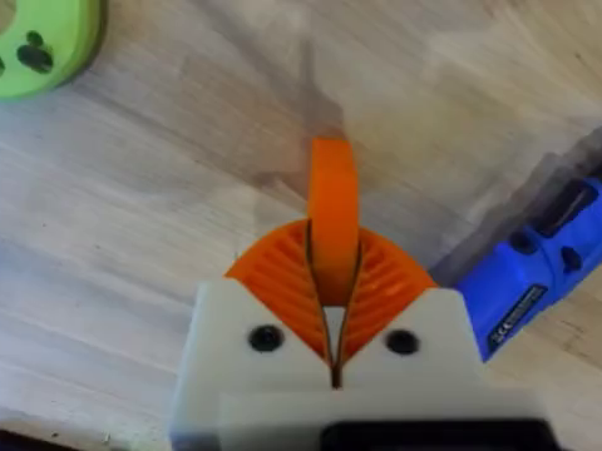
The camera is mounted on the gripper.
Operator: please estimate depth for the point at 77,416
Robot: 32.3 centimetres
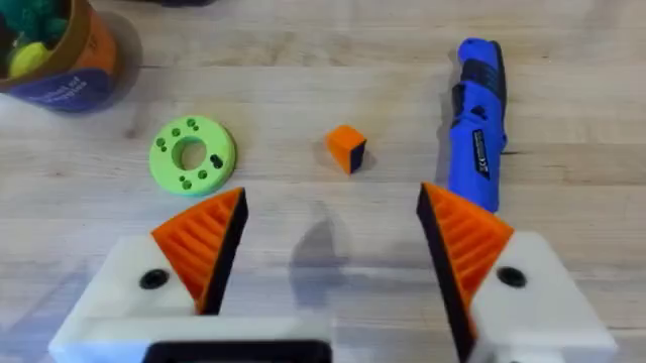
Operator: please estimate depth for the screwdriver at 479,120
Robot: 36.4 centimetres
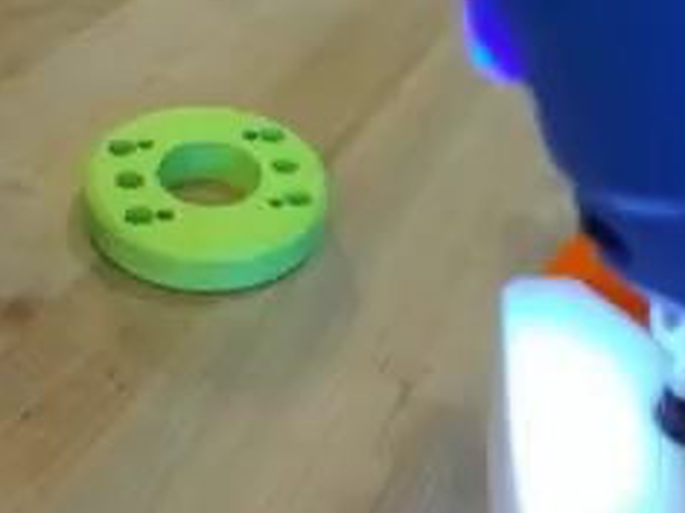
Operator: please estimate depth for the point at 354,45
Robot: 51.1 centimetres
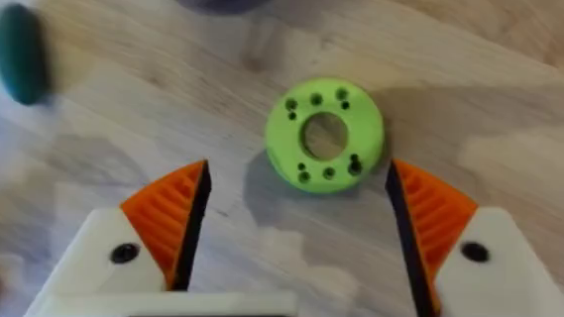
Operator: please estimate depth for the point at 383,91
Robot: 27.6 centimetres
